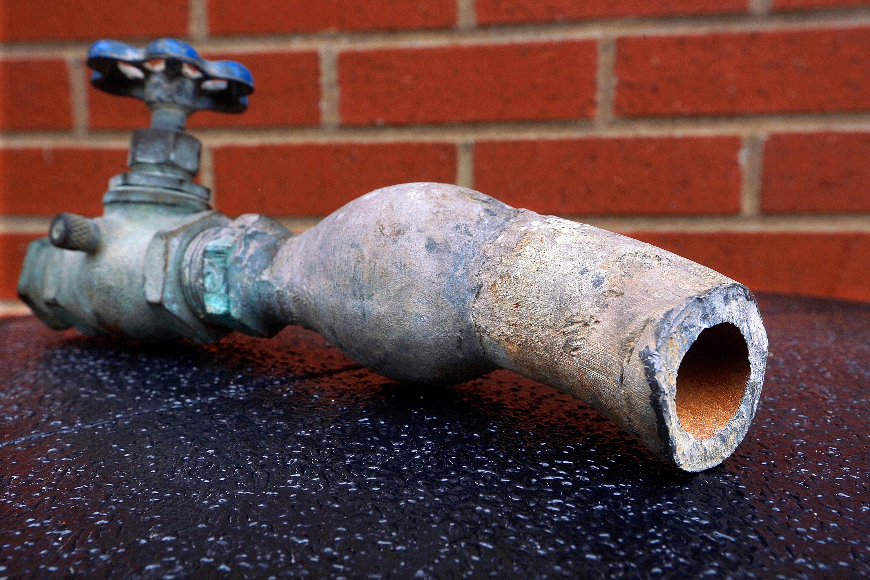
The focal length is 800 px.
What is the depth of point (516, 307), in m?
0.210
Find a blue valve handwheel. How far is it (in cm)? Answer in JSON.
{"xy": [151, 57], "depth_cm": 27.2}
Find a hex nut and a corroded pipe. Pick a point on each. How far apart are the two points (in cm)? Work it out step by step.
Hex nut: at (164, 149), depth: about 29.2 cm
Corroded pipe: at (399, 279), depth: about 21.9 cm
Gap in the image plane: about 10.2 cm
Depth gap = 29.2 - 21.9 = 7.3 cm
Straight-line distance = sqrt(gap in the image plane^2 + depth gap^2) = sqrt(10.2^2 + 7.3^2) = 12.5 cm
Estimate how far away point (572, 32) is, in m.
0.431
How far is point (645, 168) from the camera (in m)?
0.438
